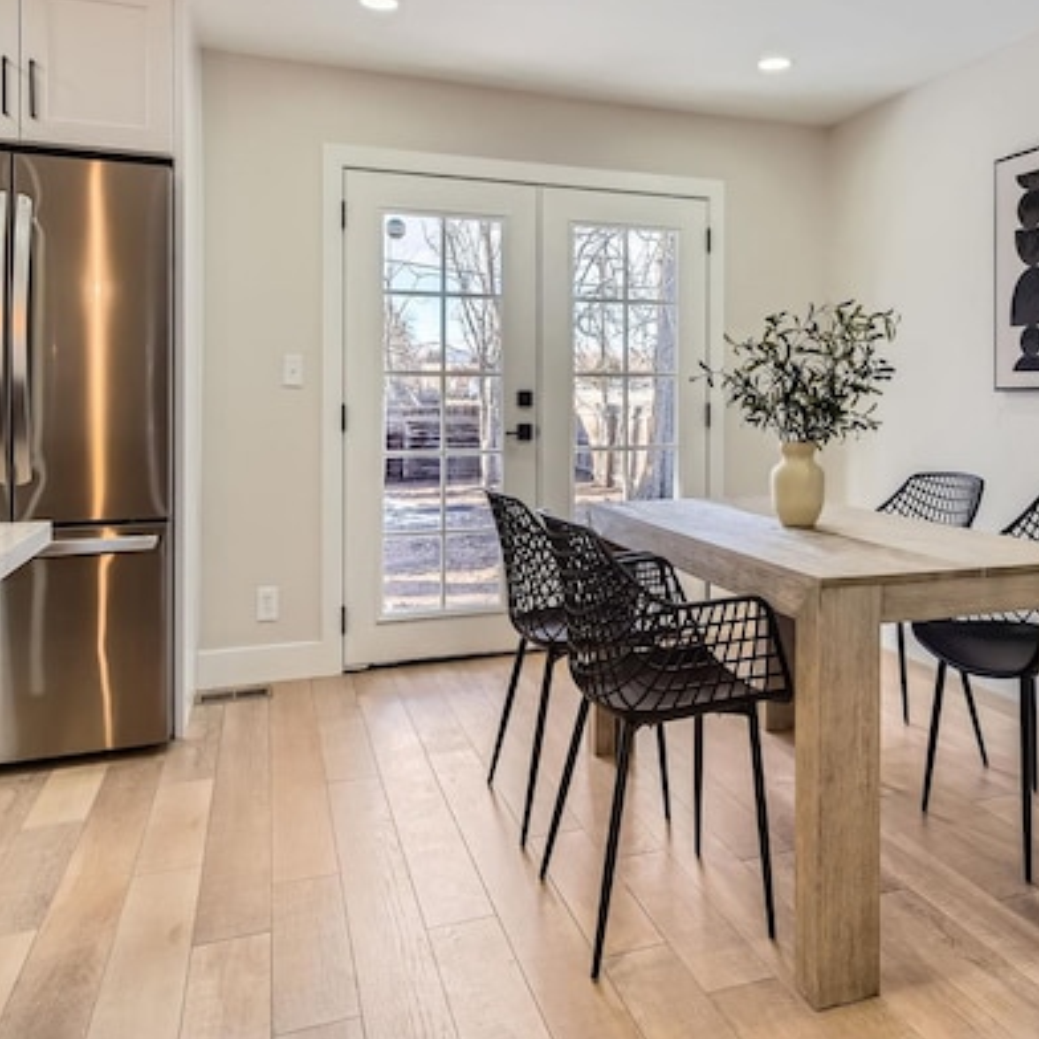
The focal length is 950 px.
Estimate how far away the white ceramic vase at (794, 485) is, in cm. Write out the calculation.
Edges: (799, 442), (795, 529)
Physical size ≈ 22.4 cm
Apparent size = √((799 - 795)² + (529 - 442)²) = 87 px
Depth = focal length × physical size / apparent size = 950 × 22.4 / 87 = 244.6 cm
